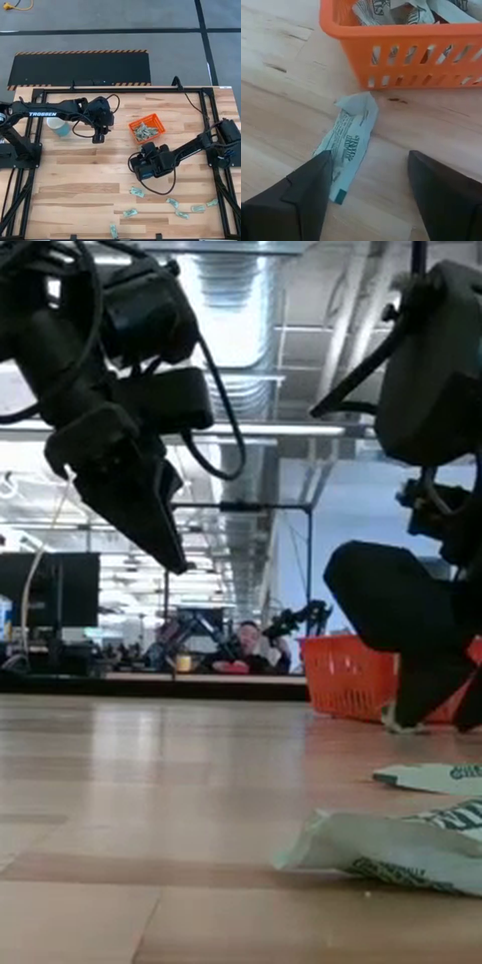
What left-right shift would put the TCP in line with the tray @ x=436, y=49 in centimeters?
2.3 centimeters right

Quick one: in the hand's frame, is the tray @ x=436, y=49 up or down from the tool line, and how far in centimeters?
5.2 centimeters up

